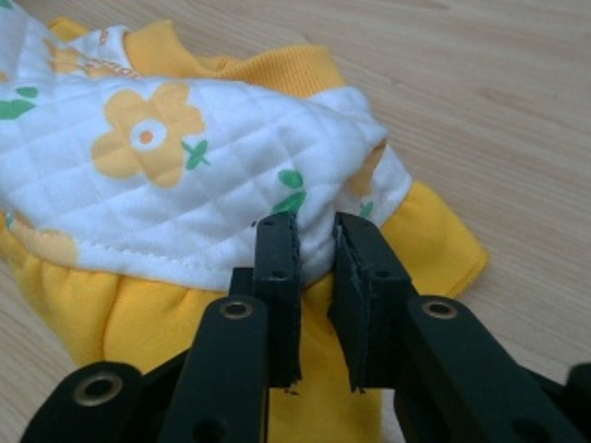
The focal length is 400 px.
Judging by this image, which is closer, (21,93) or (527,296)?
(21,93)

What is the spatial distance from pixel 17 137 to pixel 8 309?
7.7 cm

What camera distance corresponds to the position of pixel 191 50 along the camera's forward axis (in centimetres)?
20.8

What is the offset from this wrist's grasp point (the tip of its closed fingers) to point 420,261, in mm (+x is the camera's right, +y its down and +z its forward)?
(31, 3, 1)

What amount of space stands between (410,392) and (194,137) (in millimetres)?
72

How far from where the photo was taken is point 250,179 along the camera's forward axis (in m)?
0.098

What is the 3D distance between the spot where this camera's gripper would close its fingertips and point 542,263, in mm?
79

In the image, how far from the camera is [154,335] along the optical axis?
91 millimetres

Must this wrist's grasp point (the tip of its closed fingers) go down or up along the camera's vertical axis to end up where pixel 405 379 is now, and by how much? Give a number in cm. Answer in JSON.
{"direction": "down", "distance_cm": 2.0}

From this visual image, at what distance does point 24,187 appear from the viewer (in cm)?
9.3

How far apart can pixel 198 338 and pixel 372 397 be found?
0.050m

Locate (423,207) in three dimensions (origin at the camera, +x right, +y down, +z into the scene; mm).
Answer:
(38, -4, 120)

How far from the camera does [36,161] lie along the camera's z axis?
0.309ft

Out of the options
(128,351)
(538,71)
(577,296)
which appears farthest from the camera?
(538,71)

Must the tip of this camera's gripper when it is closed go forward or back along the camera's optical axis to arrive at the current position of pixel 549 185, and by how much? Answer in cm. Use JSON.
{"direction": "forward", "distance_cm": 3.5}

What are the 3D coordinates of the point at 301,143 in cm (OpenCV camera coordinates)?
(0.1, -1.9, 10.0)

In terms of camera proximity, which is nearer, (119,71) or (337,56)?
(119,71)

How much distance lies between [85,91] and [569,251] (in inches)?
6.08

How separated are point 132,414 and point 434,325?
47 millimetres

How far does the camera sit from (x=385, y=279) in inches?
2.93

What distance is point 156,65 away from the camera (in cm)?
16.9

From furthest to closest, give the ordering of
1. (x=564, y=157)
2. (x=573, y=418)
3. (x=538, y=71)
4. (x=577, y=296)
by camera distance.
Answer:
(x=538, y=71) > (x=564, y=157) > (x=577, y=296) > (x=573, y=418)

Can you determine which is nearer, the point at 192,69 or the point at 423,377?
the point at 423,377

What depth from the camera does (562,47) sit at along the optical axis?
18.5 centimetres

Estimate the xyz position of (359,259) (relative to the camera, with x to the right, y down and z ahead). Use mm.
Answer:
(13, 8, 82)

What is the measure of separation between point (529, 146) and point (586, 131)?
0.076ft

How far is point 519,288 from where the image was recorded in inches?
5.07
